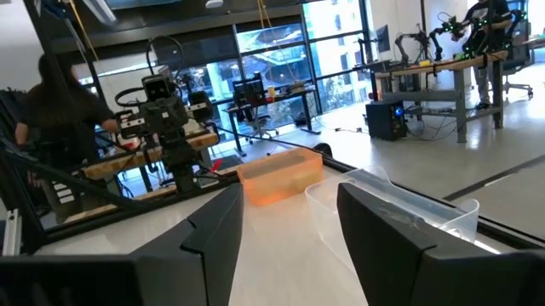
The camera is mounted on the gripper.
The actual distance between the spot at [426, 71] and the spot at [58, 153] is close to 3.5 m.
